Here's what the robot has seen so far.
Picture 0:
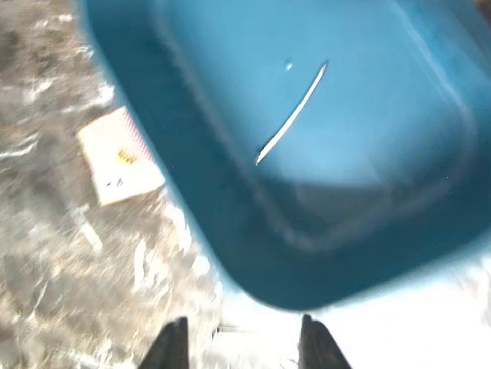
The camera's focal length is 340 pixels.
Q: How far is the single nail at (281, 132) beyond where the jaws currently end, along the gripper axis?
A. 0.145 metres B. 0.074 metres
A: A
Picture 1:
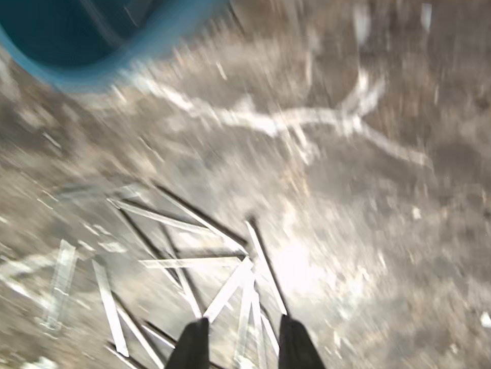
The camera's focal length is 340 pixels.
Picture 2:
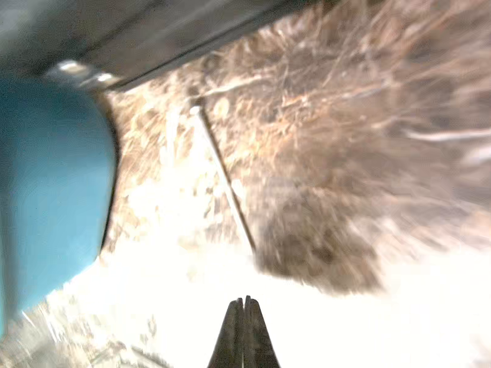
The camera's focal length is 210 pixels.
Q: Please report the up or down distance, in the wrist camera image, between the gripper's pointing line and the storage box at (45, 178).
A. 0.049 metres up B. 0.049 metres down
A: A
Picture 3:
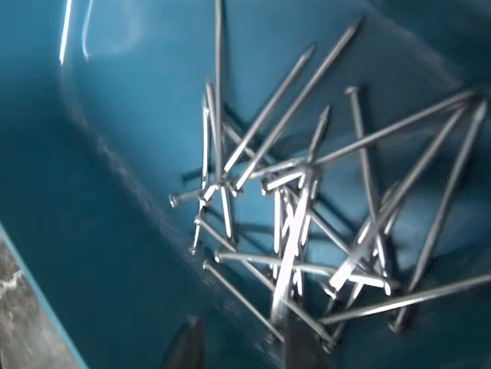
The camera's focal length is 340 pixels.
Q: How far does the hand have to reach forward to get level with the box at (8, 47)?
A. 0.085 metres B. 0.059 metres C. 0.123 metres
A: C
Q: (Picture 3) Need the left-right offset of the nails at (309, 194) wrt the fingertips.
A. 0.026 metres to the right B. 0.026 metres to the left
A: A
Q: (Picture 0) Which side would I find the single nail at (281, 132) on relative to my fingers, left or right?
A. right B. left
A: A
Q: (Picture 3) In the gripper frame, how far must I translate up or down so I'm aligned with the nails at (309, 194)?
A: 0.011 metres up
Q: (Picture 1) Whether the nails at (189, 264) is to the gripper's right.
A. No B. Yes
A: A
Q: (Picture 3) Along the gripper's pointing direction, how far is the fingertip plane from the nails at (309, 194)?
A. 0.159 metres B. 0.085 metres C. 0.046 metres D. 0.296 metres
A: C
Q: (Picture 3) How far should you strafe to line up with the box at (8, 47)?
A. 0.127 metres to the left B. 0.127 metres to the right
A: A
